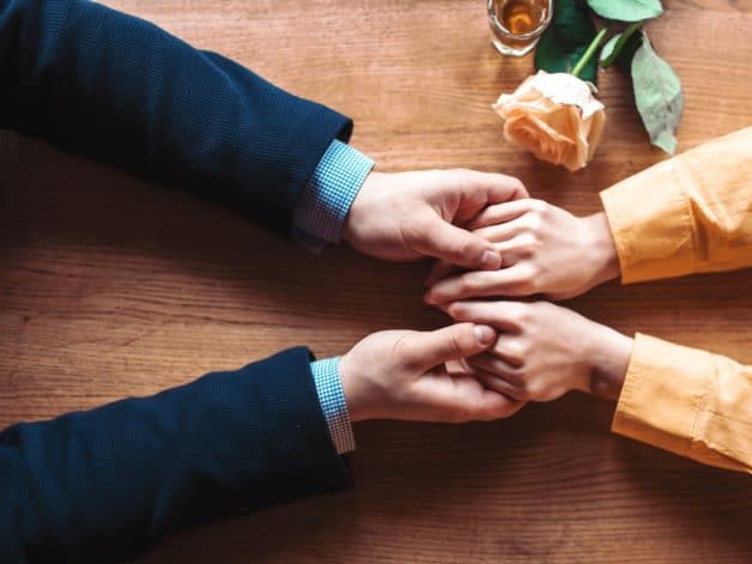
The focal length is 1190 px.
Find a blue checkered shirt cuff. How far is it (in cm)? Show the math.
Pixel: (329, 195)
Edge pixels: (305, 246), (353, 147)
Apparent size = sqrt((353 - 305)**2 + (246 - 147)**2) = 110 px
Real size ~ 9.3 cm
Depth = focal length * real size / apparent size = 1190 * 9.3 / 110 = 100.6 cm
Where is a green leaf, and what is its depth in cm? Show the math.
Pixel: (656, 96)
Edge pixels: (642, 32), (671, 153)
Apparent size = sqrt((671 - 642)**2 + (153 - 32)**2) = 124 px
Real size ~ 10.8 cm
Depth = focal length * real size / apparent size = 1190 * 10.8 / 124 = 103.6 cm
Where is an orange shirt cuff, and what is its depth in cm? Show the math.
Pixel: (650, 224)
Edge pixels: (644, 170), (659, 278)
Apparent size = sqrt((659 - 644)**2 + (278 - 170)**2) = 109 px
Real size ~ 9.3 cm
Depth = focal length * real size / apparent size = 1190 * 9.3 / 109 = 101.5 cm
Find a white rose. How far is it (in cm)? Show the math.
Pixel: (553, 119)
Edge pixels: (502, 95), (599, 140)
Apparent size = sqrt((599 - 502)**2 + (140 - 95)**2) = 107 px
Real size ~ 9.0 cm
Depth = focal length * real size / apparent size = 1190 * 9.0 / 107 = 100.1 cm
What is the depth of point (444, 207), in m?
1.010
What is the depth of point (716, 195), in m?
1.001
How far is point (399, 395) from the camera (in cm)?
99.4
